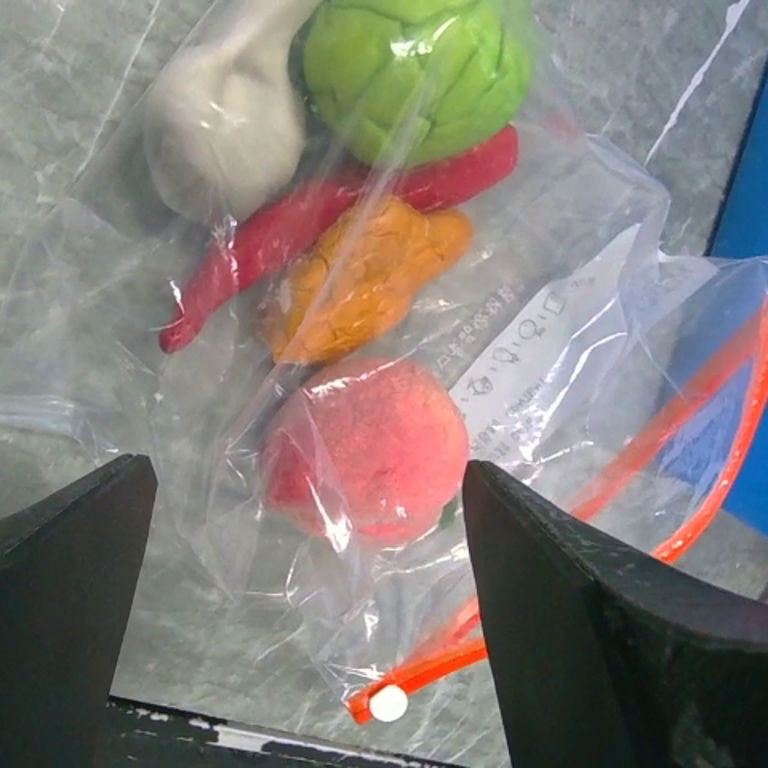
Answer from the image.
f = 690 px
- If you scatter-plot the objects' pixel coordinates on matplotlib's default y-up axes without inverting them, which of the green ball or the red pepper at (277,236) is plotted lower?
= the green ball
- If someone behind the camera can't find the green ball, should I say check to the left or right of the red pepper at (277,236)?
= right
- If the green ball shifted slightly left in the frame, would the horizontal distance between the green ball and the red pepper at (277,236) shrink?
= yes
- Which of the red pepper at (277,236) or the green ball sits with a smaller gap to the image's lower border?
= the red pepper
